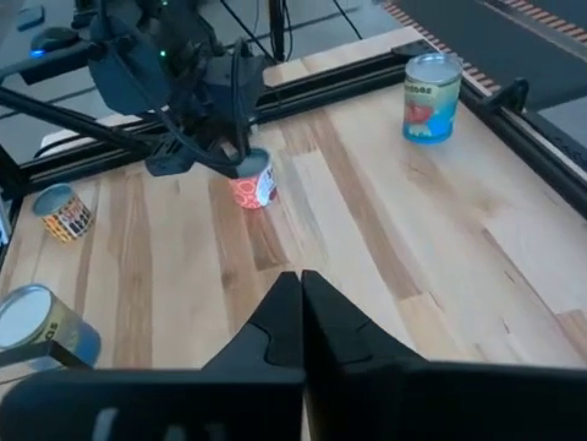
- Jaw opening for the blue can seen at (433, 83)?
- Maybe 0.064 m.
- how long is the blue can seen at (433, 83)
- around 0.114 m
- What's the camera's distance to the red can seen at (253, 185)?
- 0.512 m from the camera.
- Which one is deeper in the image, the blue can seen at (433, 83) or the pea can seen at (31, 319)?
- Looks like the blue can.
